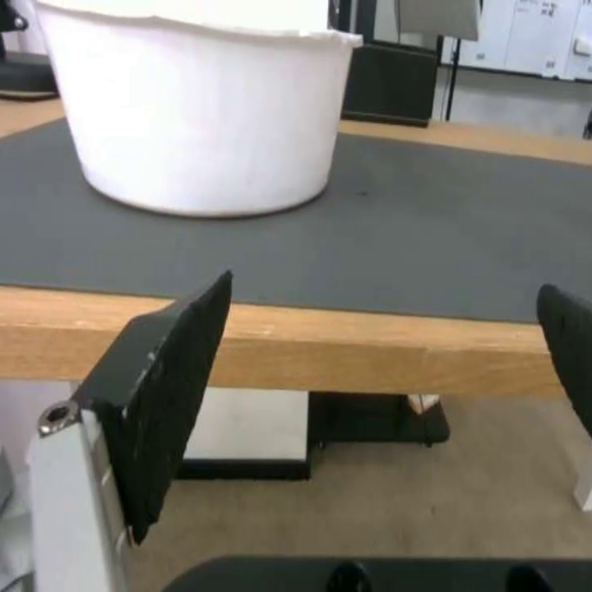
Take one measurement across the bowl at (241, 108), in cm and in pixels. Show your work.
True size ~ 18.8 cm
Endpoints: (64, 108), (341, 108)
Size in pixels = 341 - 64 = 277 px
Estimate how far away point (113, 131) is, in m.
0.25
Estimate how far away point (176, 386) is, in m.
0.10
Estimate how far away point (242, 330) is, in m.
0.20
